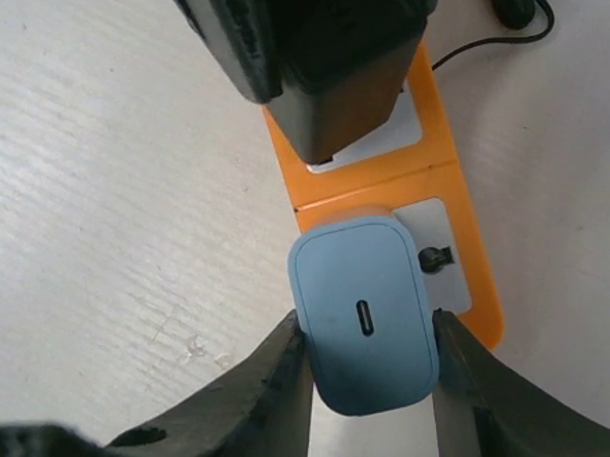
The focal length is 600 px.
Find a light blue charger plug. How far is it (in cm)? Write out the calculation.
Location: (356, 279)
Opposite edges: (342, 221), (387, 409)
Size in the image = √((387 - 342)² + (409 - 221)²) = 193 px
Actual size ≈ 4.1 cm
Depth = focal length × actual size / size in the image = 600 × 4.1 / 193 = 12.7 cm
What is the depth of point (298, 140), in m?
0.13
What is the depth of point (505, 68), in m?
0.20
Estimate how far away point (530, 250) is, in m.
0.20
